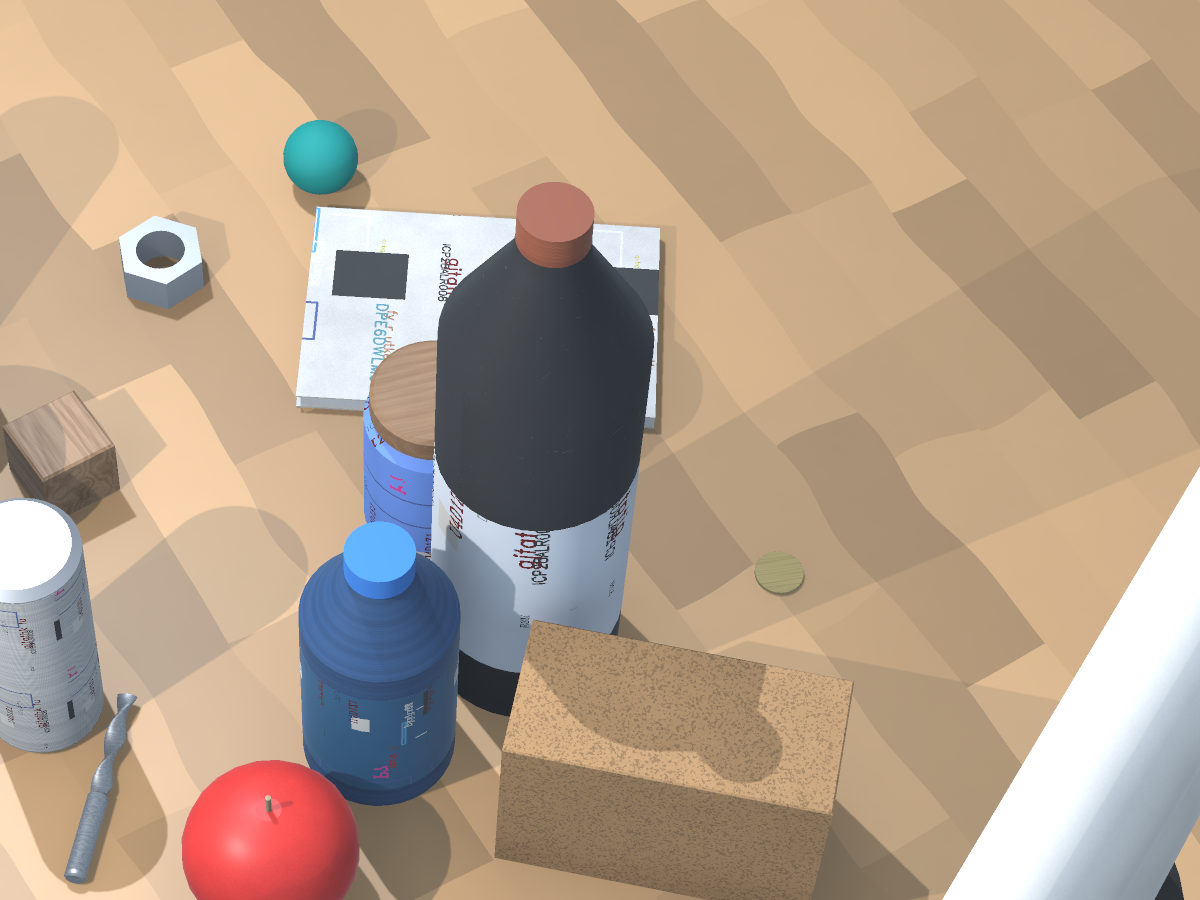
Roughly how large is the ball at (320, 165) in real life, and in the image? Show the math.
Actual span ~ 3.7 cm
Edge pixels: (320, 120), (320, 194)
Apparent span = 194 - 120 = 74 px
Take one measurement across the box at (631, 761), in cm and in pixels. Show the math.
Actual span ~ 14.0 cm
Edge pixels: (505, 737), (834, 800)
Apparent span = sqrt((834 - 505)**2 + (800 - 737)**2) = 335 px
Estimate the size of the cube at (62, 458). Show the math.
Actual span ~ 5.2 cm
Edge pixels: (37, 408), (86, 505)
Apparent span = sqrt((86 - 37)**2 + (505 - 408)**2) = 109 px
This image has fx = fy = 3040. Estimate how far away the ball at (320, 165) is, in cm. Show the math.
Distance = focal length * actual span / apparent span = 3040 * 3.7 / 74 = 152.0 cm
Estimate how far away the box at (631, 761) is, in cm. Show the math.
Distance = focal length * actual span / apparent span = 3040 * 14.0 / 335 = 127.0 cm
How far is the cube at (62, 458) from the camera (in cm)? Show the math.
Distance = focal length * actual span / apparent span = 3040 * 5.2 / 109 = 145.0 cm
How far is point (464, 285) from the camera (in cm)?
122.2
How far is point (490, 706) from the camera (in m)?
1.391
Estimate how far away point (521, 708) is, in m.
1.284
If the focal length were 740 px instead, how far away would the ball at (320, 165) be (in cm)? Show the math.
Distance = focal length * actual span / apparent span = 740 * 3.7 / 74 = 37.0 cm
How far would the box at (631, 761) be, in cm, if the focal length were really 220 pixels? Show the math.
Distance = focal length * actual span / apparent span = 220 * 14.0 / 335 = 9.2 cm
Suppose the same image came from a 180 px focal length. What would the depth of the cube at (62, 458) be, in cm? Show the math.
Distance = focal length * actual span / apparent span = 180 * 5.2 / 109 = 8.6 cm
